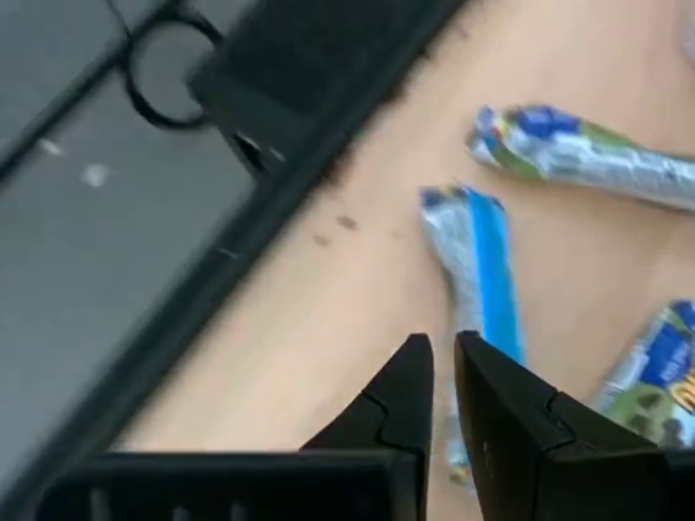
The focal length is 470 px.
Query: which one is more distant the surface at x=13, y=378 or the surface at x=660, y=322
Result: Farther: the surface at x=13, y=378
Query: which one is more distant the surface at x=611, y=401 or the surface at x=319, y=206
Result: Farther: the surface at x=319, y=206
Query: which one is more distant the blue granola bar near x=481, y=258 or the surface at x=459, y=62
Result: Farther: the surface at x=459, y=62
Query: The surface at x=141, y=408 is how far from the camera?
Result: It's roughly 219 millimeters from the lens.
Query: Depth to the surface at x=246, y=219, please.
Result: 225 millimeters or so.
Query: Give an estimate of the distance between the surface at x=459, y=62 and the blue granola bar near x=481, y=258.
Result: Roughly 125 millimeters in a straight line.
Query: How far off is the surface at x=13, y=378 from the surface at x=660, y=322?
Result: roughly 1010 millimeters
